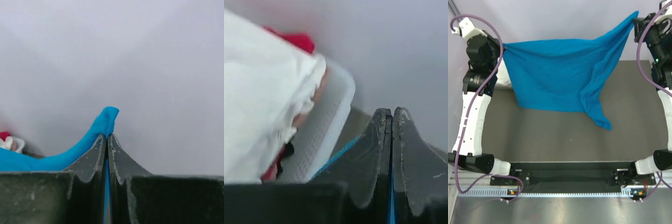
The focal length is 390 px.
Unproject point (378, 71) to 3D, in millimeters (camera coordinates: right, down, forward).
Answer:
(71, -67, 642)

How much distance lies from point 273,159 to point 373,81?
0.22 m

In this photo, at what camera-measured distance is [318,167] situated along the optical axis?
0.55 metres

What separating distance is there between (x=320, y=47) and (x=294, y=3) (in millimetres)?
90

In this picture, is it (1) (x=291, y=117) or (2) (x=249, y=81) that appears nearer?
(2) (x=249, y=81)

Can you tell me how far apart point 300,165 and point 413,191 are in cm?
51.0

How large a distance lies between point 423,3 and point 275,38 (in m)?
0.22

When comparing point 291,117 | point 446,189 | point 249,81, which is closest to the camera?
point 446,189

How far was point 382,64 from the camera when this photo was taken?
0.63 metres

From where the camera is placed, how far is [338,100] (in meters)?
0.63

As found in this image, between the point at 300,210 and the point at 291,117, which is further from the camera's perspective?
the point at 291,117

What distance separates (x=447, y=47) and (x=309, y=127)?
0.850ft

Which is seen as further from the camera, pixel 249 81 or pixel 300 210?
pixel 249 81

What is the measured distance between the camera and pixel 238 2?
61.8cm

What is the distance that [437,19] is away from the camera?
518 millimetres

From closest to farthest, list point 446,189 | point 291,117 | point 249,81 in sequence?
point 446,189
point 249,81
point 291,117

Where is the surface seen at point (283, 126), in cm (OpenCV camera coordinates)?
(-7.1, 1.9, 56.1)

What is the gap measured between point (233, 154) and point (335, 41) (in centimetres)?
23.9

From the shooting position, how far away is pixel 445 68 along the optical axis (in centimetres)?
58.6

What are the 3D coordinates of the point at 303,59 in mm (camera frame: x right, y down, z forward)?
(-45, -76, 565)

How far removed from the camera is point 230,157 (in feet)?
1.59

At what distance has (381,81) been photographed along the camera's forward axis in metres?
0.66

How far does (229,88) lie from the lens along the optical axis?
507 millimetres
